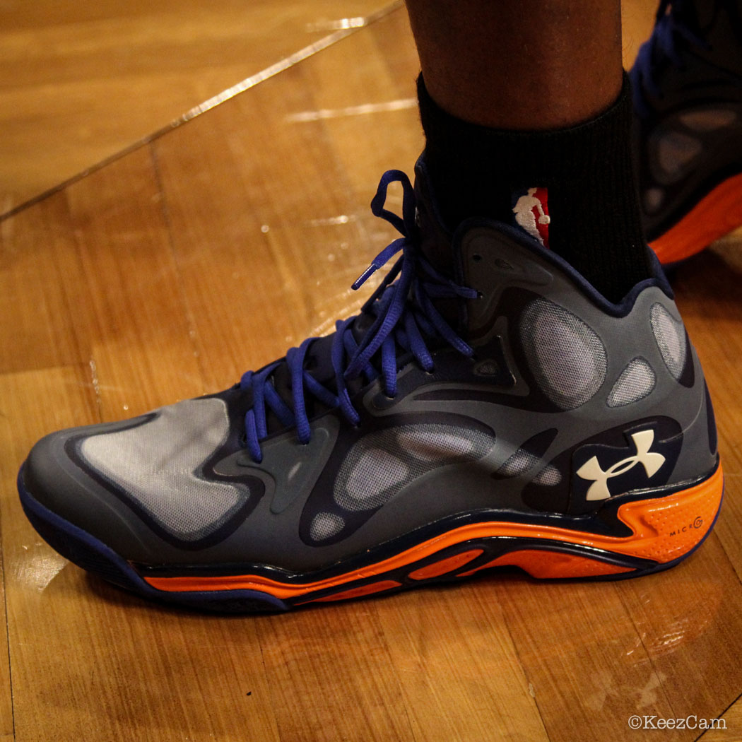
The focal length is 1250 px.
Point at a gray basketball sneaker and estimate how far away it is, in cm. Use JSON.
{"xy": [408, 441], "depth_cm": 57.7}
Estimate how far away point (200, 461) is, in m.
0.602
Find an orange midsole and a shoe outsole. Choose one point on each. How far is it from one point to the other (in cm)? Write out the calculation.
Orange midsole: pixel (642, 519), depth ≈ 59.1 cm
Shoe outsole: pixel (423, 560), depth ≈ 59.5 cm
Gap across the image ≈ 10.5 cm
Depth gap = 59.5 − 59.1 = 0.4 cm
Total distance = √(gap across the image² + depth gap²) = √(10.5² + 0.4²) = 10.5 cm
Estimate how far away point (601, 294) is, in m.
0.545
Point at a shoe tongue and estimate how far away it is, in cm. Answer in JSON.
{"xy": [437, 244], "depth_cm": 54.9}
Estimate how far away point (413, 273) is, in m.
0.570
